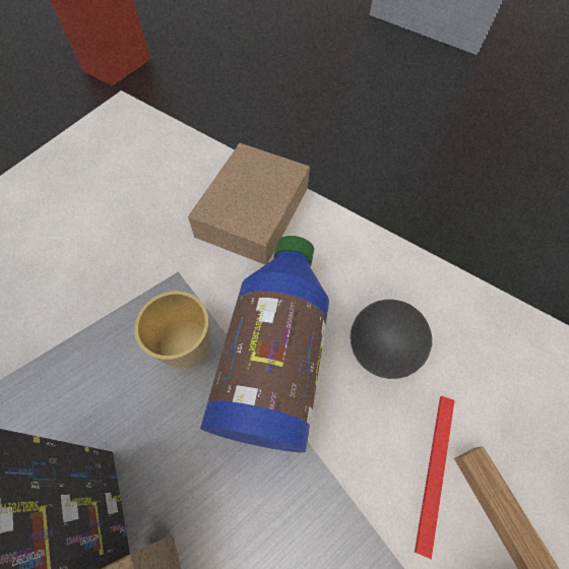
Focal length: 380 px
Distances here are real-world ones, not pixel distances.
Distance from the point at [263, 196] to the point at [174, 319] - 12.8 cm
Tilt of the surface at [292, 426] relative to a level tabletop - 42 degrees
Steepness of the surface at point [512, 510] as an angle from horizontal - 0 degrees
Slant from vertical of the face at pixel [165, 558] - 0 degrees
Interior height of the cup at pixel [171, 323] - 3.9 cm
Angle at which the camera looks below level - 62 degrees
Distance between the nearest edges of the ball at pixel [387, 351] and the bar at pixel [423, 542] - 3.1 cm
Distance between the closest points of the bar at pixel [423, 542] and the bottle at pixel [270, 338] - 8.8 cm
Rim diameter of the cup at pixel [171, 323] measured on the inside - 4.5 cm
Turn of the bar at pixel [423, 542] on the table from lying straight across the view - 70 degrees
